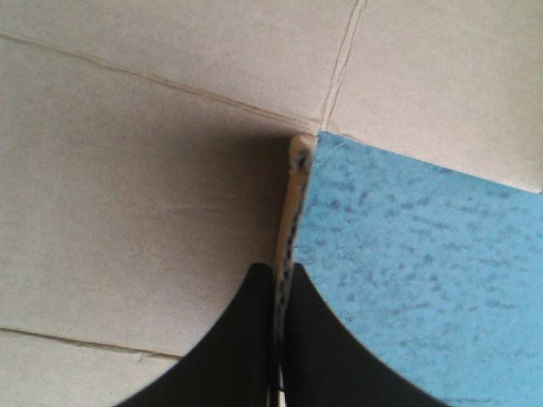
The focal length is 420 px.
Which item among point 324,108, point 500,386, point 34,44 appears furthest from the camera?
point 500,386

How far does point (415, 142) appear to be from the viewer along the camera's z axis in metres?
0.170

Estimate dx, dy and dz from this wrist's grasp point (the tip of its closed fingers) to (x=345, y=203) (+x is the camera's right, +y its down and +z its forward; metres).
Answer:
(0.028, -0.024, 0.043)

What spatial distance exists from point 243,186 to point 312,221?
3.1cm

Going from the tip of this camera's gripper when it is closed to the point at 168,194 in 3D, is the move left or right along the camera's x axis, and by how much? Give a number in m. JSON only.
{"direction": "left", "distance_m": 0.039}

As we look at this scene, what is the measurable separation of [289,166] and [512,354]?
14.2 centimetres

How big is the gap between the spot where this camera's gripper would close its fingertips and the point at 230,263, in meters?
0.046

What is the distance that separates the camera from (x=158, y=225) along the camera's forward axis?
0.156 meters

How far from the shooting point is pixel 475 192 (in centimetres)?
17.8

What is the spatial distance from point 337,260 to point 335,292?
0.047ft

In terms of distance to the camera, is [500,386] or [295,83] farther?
[500,386]

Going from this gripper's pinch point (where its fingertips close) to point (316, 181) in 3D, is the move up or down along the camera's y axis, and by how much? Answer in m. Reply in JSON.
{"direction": "up", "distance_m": 0.033}

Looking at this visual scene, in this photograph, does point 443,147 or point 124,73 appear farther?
point 443,147

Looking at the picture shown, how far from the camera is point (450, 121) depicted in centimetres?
17.2

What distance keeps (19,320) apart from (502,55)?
0.695 feet

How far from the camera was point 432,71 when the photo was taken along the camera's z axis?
167 millimetres

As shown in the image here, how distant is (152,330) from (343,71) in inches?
4.87

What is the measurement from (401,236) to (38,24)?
0.154m

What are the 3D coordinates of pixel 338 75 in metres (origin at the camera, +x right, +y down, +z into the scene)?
(0.026, -0.041, 0.161)

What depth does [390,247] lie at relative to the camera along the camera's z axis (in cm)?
17.4

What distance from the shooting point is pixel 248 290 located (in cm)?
10.1

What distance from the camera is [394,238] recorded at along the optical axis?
0.173 m

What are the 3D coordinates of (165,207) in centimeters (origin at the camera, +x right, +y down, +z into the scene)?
(-3.9, 0.9, 15.6)

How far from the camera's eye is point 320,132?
16.1 centimetres

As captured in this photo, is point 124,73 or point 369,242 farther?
point 369,242

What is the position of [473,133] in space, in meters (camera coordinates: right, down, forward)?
(0.084, -0.021, 0.175)

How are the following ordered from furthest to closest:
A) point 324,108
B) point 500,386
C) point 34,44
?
point 500,386 → point 324,108 → point 34,44
